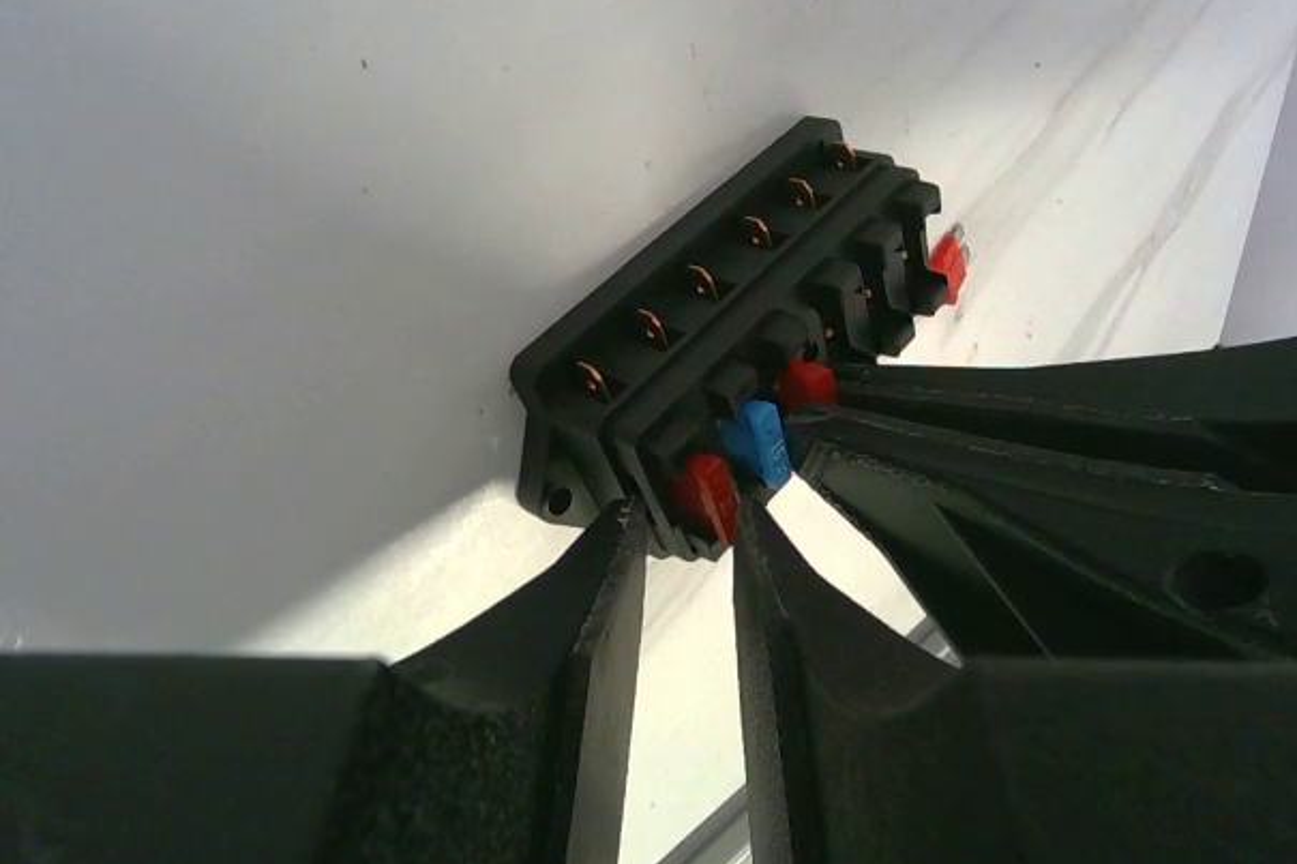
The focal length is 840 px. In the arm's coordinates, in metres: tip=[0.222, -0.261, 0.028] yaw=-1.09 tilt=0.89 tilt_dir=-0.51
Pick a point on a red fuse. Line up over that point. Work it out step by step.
Red fuse: at (708, 498)
Where the gripper would land: (650, 507)
Offset right in the image ≈ 0.004 m
Offset up in the image ≈ 0.005 m
Image right, in the arm's axes = (cos(yaw), sin(yaw)) = (cos(-1.09), sin(-1.09)) = (0.462, -0.887)
Image up, in the arm's axes = (-sin(yaw), cos(yaw)) = (0.887, 0.462)
Move = offset right * image right + offset up * image up = 0.004 * (0.462, -0.887) + 0.005 * (0.887, 0.462) = (0.006, -0.001) m
New position = tip + move = (0.222, -0.261) + (0.006, -0.001) = (0.228, -0.262) m
Distance to move = sqrt(0.006^2 + (-0.001)^2) = 0.006 m
Lined up before the move (within 0.02 m)? 0.006 < 0.02, so yes
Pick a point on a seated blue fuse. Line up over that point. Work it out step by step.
Seated blue fuse: at (755, 440)
Where the gripper would land: (650, 507)
Offset right in the image ≈ 0.016 m
Offset up in the image ≈ 0.011 m
Image right, in the arm's axes = (cos(yaw), sin(yaw)) = (cos(-1.09), sin(-1.09)) = (0.462, -0.887)
Image up, in the arm's axes = (-sin(yaw), cos(yaw)) = (0.887, 0.462)
Move = offset right * image right + offset up * image up = 0.016 * (0.462, -0.887) + 0.011 * (0.887, 0.462) = (0.017, -0.009) m
New position = tip + move = (0.222, -0.261) + (0.017, -0.009) = (0.239, -0.270) m
Distance to move = sqrt(0.017^2 + (-0.009)^2) = 0.019 m
Lined up before the move (within 0.02 m)? 0.019 < 0.02, so yes
